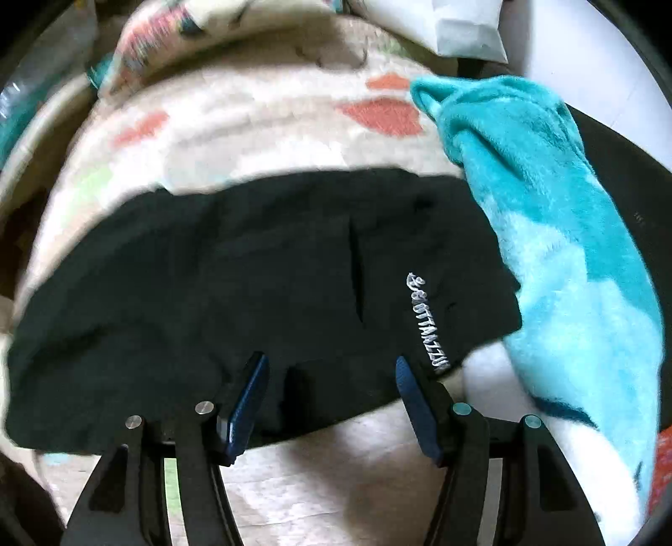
What's the depth of the spot at pixel (300, 376) in this frame? Answer: 137 millimetres
What's the depth of the spot at pixel (319, 276) in this frame? Answer: 146 millimetres
What's the depth of the spot at pixel (506, 222) in this frame? Answer: 144 millimetres
What's the depth of the spot at pixel (536, 221) in this frame? Answer: 128 millimetres
What's the depth of the spot at pixel (295, 365) in this frame? Answer: 137 millimetres
What's the depth of the spot at pixel (254, 242) in this frame? Answer: 153 millimetres
